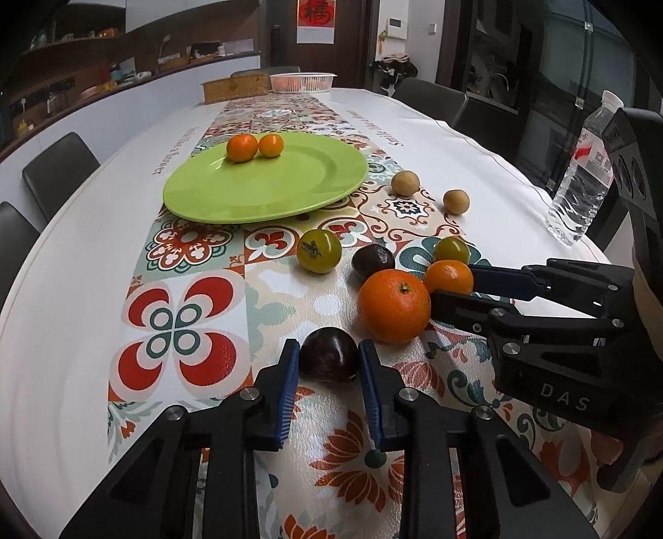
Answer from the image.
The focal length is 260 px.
Euclidean distance the green plate at [265, 195] to the dark purple fruit at [328, 353] - 6.8 inches
extra depth of the white basket at [303, 82] over the small orange at [448, 277] - 23.0 inches
the dark purple fruit at [328, 353] distance from viewpoint - 4.2 inches
the green plate at [265, 195] vs the brown box at [236, 89] nearer camera - the green plate
viewer distance to the green tomato at [319, 251] - 6.1 inches
range to the big orange at [394, 306] - 4.7 inches
true distance the big orange at [394, 306] to the small orange at [448, 277] - 1.8 inches
spatial distance the brown box at [236, 89] to the green tomato at [319, 251] - 37.8 inches
